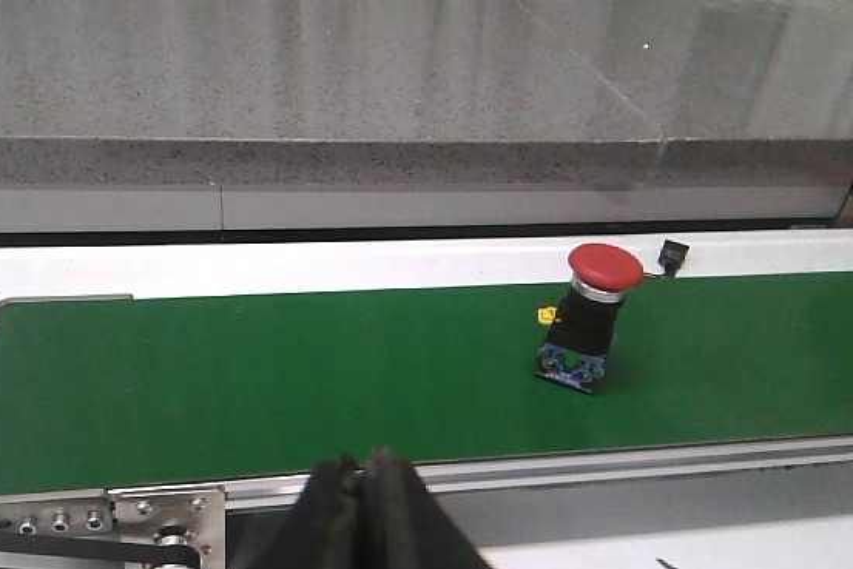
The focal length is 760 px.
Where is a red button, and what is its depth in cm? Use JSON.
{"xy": [603, 265], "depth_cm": 40.8}
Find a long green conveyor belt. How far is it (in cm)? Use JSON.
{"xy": [101, 393], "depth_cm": 40.0}
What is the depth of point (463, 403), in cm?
41.2
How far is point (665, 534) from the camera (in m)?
0.443
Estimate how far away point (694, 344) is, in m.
0.466
